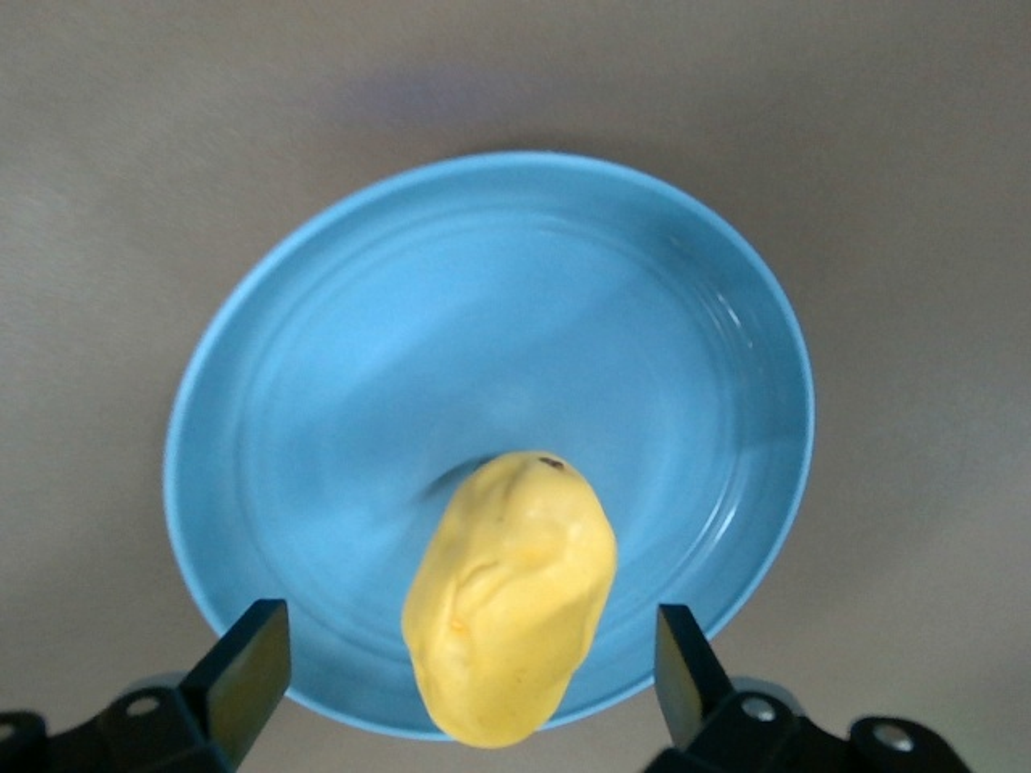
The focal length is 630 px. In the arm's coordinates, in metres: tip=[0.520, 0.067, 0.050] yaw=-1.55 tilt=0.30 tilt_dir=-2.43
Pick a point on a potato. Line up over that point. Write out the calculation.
Potato: pixel (508, 606)
Spot straight below the gripper: (474, 596)
Error right in the picture ≈ 0.009 m
Error up in the picture ≈ -0.002 m
Picture right, in the arm's axes = (cos(yaw), sin(yaw)) = (cos(-1.55), sin(-1.55)) = (0.021, -1.000)
Picture up, in the arm's axes = (-sin(yaw), cos(yaw)) = (1.000, 0.021)
Move = error right * picture right + error up * picture up = 0.009 * (0.021, -1.000) + (-0.002) * (1.000, 0.021) = (-0.002, -0.009) m
New position = tip + move = (0.520, 0.067) + (-0.002, -0.009) = (0.518, 0.058) m
Distance to move = sqrt((-0.002)^2 + (-0.009)^2) = 0.009 m
Lined up before moving (within 0.02 m)? 0.009 < 0.02, so yes
